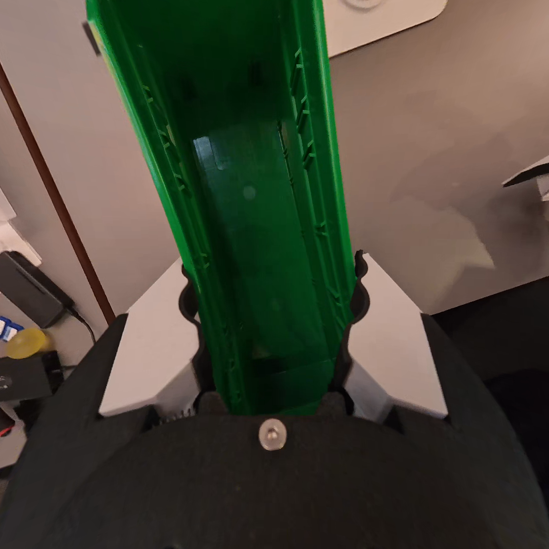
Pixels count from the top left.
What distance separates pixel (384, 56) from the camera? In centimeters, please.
Roughly 36.0 centimeters.

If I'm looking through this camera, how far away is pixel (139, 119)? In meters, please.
0.105 meters or so.

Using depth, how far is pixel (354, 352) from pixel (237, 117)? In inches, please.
roughly 7.8 inches

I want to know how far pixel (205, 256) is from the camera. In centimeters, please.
It's about 14.3 centimeters away.

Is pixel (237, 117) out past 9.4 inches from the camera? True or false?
false

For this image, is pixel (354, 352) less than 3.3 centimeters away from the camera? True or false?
false

